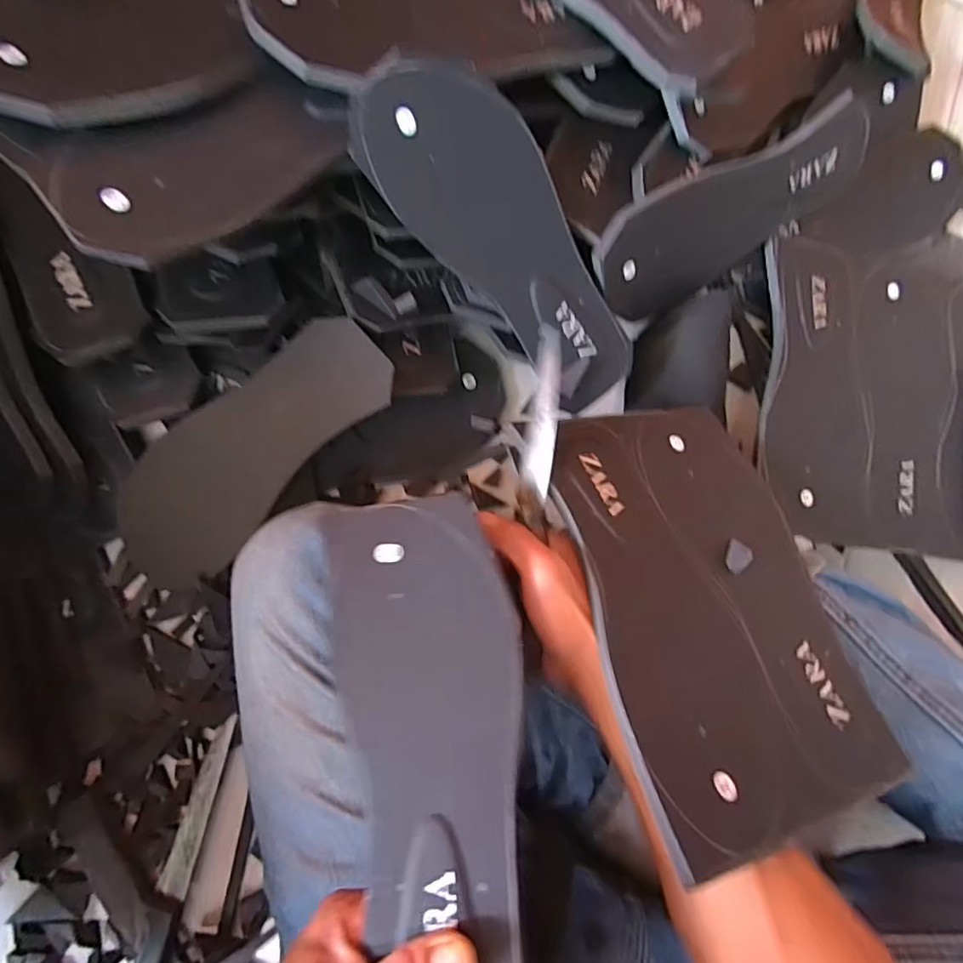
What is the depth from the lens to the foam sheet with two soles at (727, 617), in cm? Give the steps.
Edges: (618, 413), (803, 841)
Physical size across the line of sight ≈ 28.8 cm
Size in the image = √((803 - 618)² + (841 - 413)²) = 466 px
Focal length ≈ 550 px
Depth = focal length · physical size / size in the image = 550 · 28.8 / 466 = 34.0 cm
